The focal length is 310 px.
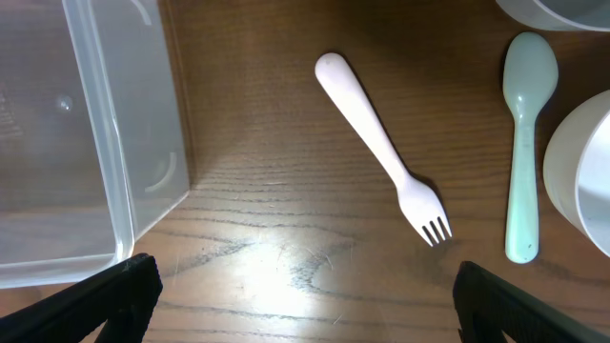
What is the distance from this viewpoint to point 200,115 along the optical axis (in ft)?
0.74

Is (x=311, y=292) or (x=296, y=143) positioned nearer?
(x=296, y=143)

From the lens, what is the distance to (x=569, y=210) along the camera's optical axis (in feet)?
0.61

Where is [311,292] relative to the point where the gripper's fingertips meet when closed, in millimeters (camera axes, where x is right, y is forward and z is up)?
(7, 153, -63)

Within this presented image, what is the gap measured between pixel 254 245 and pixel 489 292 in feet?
0.62

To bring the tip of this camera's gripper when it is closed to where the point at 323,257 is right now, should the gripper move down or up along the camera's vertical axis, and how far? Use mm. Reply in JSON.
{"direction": "down", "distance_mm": 33}

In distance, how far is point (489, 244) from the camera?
23.0cm

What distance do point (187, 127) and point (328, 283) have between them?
0.532ft

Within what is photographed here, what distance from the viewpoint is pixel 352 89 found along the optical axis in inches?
8.26

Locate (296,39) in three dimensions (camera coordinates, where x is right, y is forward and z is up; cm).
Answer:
(-0.4, 21.1, 8.9)

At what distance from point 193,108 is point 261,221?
0.324 ft

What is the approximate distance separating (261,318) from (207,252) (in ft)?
0.23

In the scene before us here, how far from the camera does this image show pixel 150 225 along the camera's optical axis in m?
0.24

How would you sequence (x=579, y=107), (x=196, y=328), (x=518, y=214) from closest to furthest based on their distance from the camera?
1. (x=579, y=107)
2. (x=518, y=214)
3. (x=196, y=328)

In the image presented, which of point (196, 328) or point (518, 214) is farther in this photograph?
point (196, 328)

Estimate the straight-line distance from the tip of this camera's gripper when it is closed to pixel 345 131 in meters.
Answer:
0.14

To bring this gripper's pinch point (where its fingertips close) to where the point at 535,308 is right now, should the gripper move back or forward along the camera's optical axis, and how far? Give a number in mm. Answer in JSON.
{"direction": "back", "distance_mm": 30}

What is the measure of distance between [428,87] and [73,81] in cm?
25.6

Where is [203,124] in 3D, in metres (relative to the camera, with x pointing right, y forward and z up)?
(-0.073, 0.227, 0.034)

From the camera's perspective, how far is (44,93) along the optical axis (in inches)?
9.06

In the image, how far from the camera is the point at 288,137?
225 millimetres

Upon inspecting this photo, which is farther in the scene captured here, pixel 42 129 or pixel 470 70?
pixel 42 129

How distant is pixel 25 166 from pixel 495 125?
1.167 feet

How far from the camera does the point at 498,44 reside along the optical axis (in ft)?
0.67

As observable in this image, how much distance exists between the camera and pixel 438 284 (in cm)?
23.9

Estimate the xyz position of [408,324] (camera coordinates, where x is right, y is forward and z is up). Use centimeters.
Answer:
(8.6, 24.8, -12.4)

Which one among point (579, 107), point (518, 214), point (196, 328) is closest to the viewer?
point (579, 107)
